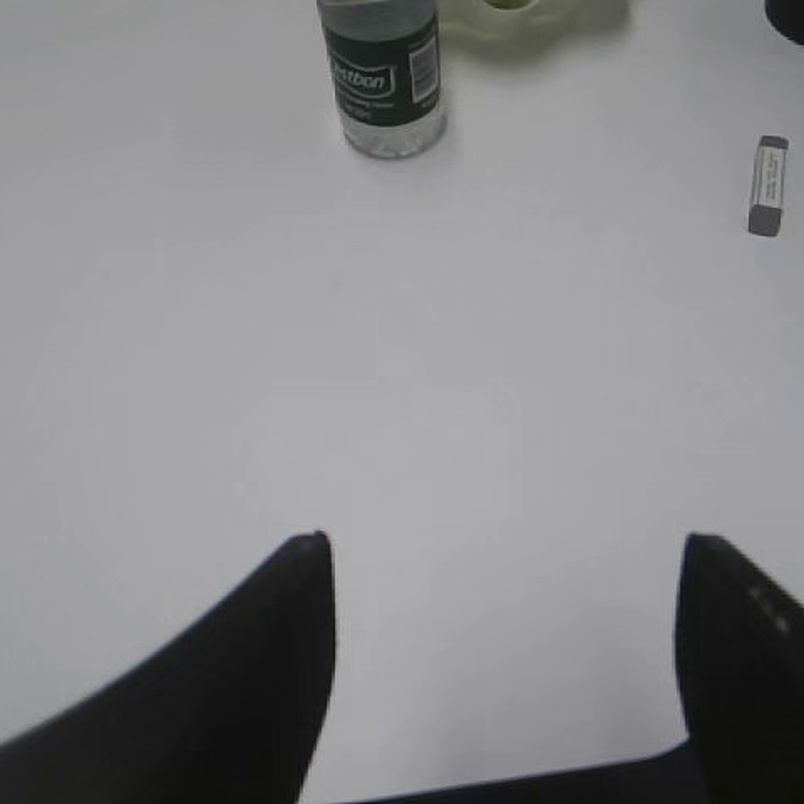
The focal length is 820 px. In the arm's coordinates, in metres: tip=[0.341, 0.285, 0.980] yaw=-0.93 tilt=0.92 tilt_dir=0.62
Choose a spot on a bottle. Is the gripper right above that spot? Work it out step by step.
Bottle: pixel (379, 41)
Spot straight below the gripper: (478, 775)
Gap right in the image ~ -0.054 m
Gap up in the image ~ 0.311 m
Image right, in the arm's axes = (cos(yaw), sin(yaw)) = (cos(-0.93), sin(-0.93)) = (0.598, -0.802)
Image up, in the arm's axes = (-sin(yaw), cos(yaw)) = (0.802, 0.598)
Move = gap right * image right + gap up * image up = -0.054 * (0.598, -0.802) + 0.311 * (0.802, 0.598) = (0.217, 0.229) m
Goal = tip + move = (0.341, 0.285) + (0.217, 0.229) = (0.558, 0.514) m
Distance to move = sqrt(0.217**2 + 0.229**2) = 0.315 m
Lined up (within 0.02 m)? 0.315 >= 0.02, so no
